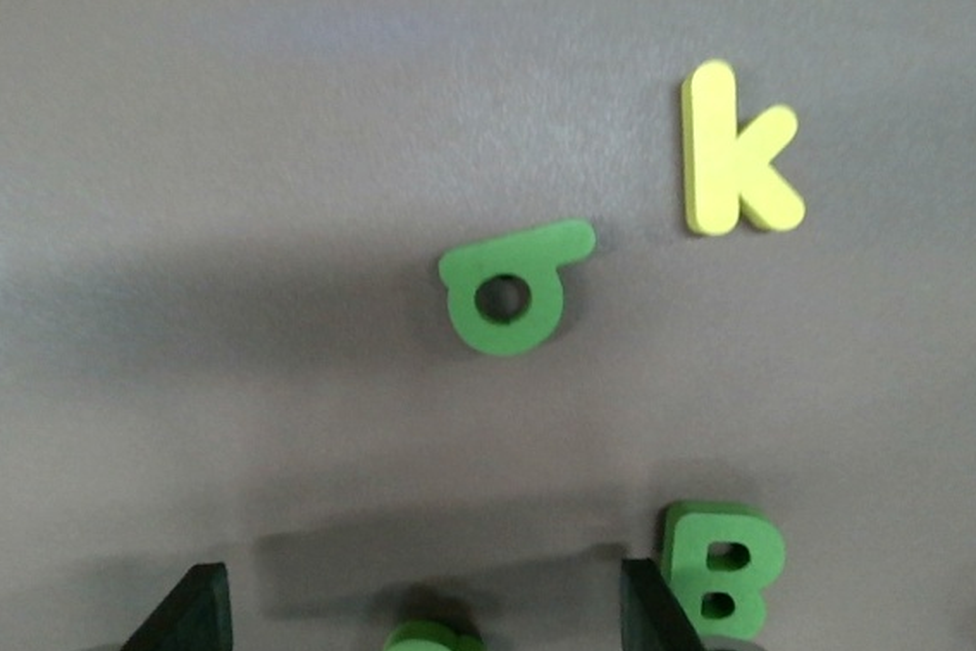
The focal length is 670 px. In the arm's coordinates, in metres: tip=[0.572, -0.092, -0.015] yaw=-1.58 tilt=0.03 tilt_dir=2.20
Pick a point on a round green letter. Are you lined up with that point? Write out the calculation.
Round green letter: pixel (510, 290)
Spot straight below the gripper: (426, 572)
Gap right in the image ≈ 0.020 m
Gap up in the image ≈ 0.070 m
Image right, in the arm's axes = (cos(yaw), sin(yaw)) = (cos(-1.58), sin(-1.58)) = (-0.009, -1.000)
Image up, in the arm's axes = (-sin(yaw), cos(yaw)) = (1.000, -0.009)
Move = gap right · image right + gap up · image up = 0.020 · (-0.009, -1.000) + 0.070 · (1.000, -0.009) = (0.070, -0.021) m
New position = tip + move = (0.572, -0.092) + (0.070, -0.021) = (0.642, -0.113) m
Length of the move = √(0.070² + (-0.021)²) = 0.073 m
Lined up (within 0.02 m)? 0.073 ≥ 0.02, so no
